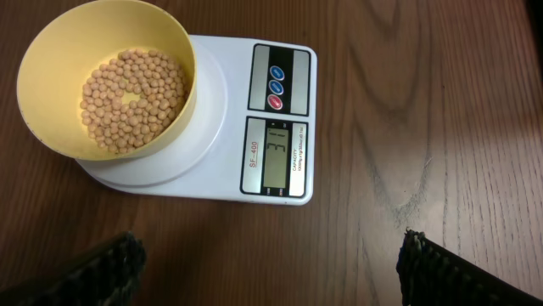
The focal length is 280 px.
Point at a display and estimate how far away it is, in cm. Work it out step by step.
Position in the image: (276, 156)
Opposite edges: (275, 187), (277, 128)
Span in pixels = sqrt((277 - 275)^2 + (187 - 128)^2) = 59 px
True span: about 5.2 cm
Depth = focal length * true span / span in pixels = 280 * 5.2 / 59 = 24.7 cm
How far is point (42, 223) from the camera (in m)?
0.244
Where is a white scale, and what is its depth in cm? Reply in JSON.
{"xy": [238, 157], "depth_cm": 23.6}
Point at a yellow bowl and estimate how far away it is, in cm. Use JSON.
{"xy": [106, 26], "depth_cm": 21.2}
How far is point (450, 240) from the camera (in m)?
0.240
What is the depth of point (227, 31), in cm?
29.1
